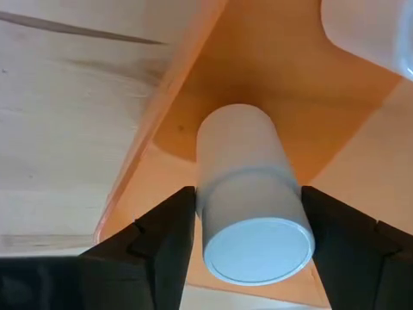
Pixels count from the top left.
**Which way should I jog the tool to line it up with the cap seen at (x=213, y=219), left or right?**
To grasp the cap seen at (x=213, y=219), the jaws have to slide left.

